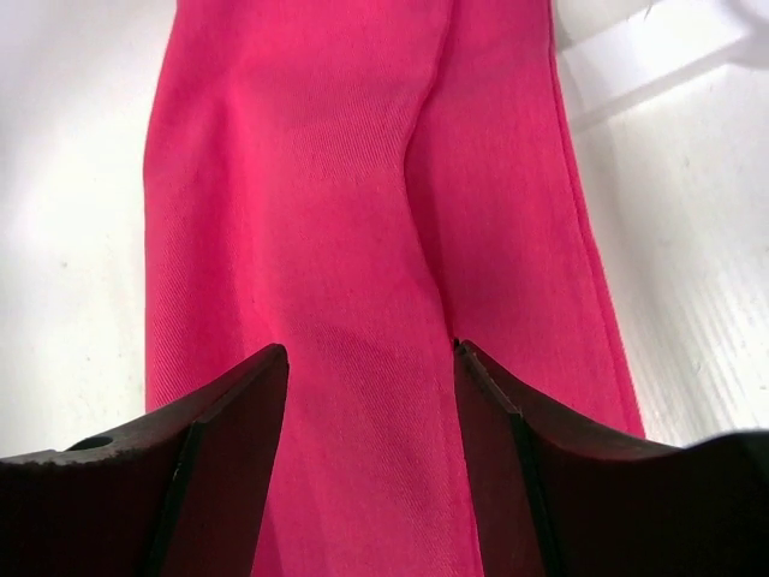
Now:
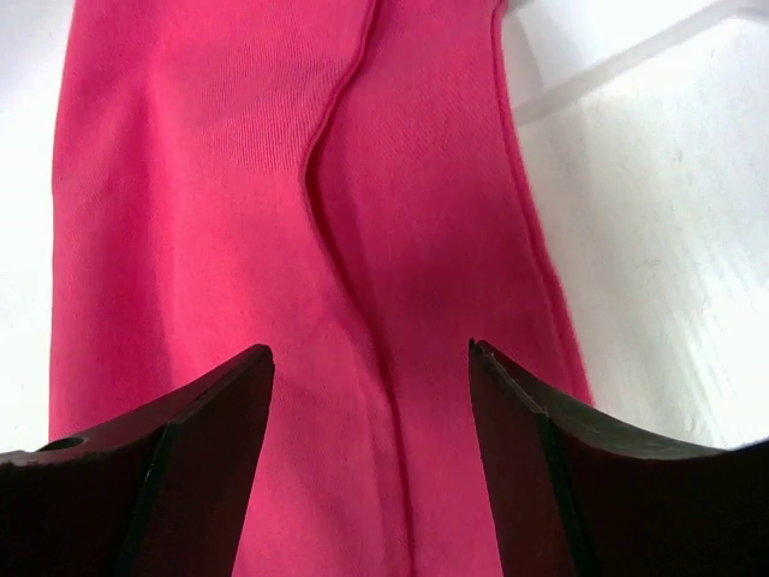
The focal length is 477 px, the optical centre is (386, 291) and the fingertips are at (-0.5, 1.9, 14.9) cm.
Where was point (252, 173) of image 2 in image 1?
[353, 164]
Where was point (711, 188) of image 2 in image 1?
[711, 187]
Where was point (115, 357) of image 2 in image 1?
[202, 323]
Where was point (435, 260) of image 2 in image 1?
[500, 236]
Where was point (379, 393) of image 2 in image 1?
[445, 347]
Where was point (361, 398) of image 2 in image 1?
[428, 352]
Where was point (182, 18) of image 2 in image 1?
[261, 41]
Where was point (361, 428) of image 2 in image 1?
[427, 377]
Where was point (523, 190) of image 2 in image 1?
[575, 182]
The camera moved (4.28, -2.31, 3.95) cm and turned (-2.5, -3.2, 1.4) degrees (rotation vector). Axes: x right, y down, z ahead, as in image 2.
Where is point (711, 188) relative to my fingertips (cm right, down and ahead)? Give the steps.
Match in image 1: (711, 187)
Lens distortion: small
Without the rotation = (711, 187) rotated by (2.5, 3.2, -1.4) degrees = (753, 151)
Parallax in x = 753 - 711 = 42 px
Pixels from centre = 753 - 386 = 367 px
Depth = (focal length × move right - pixels from centre × move ahead) / parallax = (477 × 4.28 - 367 × 3.95) / 42 = (2041.56 - 1449.65) / 42 = 591.91 / 42 = 14.1 cm
Right of the camera ≈ 9.8 cm
Down from the camera ≈ -3.1 cm
Offset = (right, down, depth) - fingertips = (9.8, -3.1, 14.1) - (-0.5, 1.9, 14.9) = (10.3, -5.0, -0.8) cm
Between the fingers? no
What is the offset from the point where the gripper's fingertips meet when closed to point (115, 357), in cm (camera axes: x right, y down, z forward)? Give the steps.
Match in image 1: (202, 323)
Lens distortion: small
Without the rotation = (202, 323) rotated by (2.5, 3.2, -1.4) degrees = (233, 306)
Parallax in x = 233 - 115 = 118 px
Pixels from centre = 233 - 386 = -153 px
Depth = (focal length × move right - pixels from centre × move ahead) / parallax = (477 × 4.28 - (-153) × 3.95) / 118 = (2041.56 - (-604.35)) / 118 = 2645.91 / 118 = 22.4 cm
Right of the camera ≈ -12.9 cm
Down from the camera ≈ 3.1 cm
Offset = (right, down, depth) - fingertips = (-12.9, 3.1, 22.4) - (-0.5, 1.9, 14.9) = (-12.4, 1.2, 7.5) cm
Between the fingers? no
